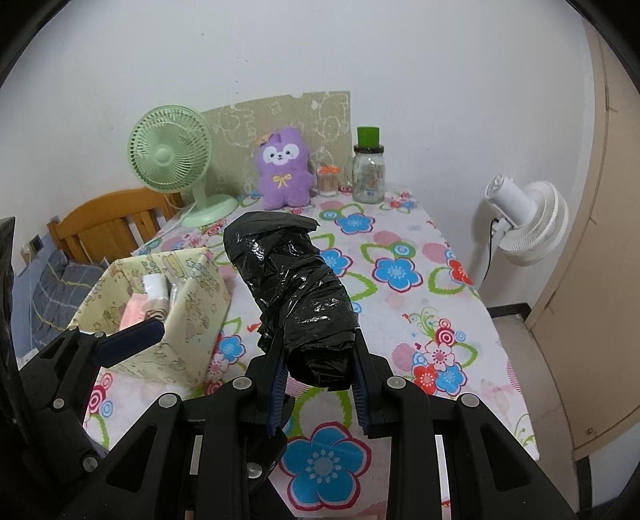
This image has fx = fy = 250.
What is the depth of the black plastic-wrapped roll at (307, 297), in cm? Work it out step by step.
Actual size ≈ 4.3 cm
Edges: (261, 313), (343, 285)
Size in pixels = √((343 − 261)² + (313 − 285)²) = 87 px
Depth = focal length × actual size / size in pixels = 250 × 4.3 / 87 = 12.4 cm
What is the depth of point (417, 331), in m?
0.288
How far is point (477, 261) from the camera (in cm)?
85.3
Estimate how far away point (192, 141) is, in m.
0.420
